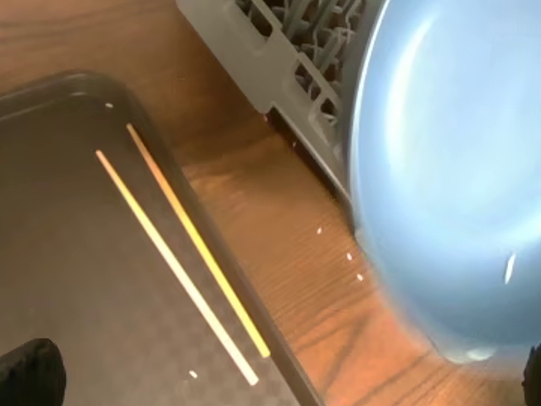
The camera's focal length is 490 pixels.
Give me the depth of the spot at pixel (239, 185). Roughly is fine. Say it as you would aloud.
Forty-seven centimetres.
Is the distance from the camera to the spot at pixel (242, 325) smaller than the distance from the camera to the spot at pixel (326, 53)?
Yep.
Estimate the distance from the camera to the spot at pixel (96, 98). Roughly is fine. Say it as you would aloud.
Forty-six centimetres.
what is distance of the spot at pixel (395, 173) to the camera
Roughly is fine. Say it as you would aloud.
Nineteen centimetres.
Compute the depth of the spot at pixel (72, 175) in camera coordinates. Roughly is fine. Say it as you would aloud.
Forty-three centimetres.
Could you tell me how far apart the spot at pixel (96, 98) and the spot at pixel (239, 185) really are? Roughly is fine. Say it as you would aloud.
Fifteen centimetres.
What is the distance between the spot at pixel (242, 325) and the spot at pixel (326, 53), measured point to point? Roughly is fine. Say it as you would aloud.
Thirty centimetres.
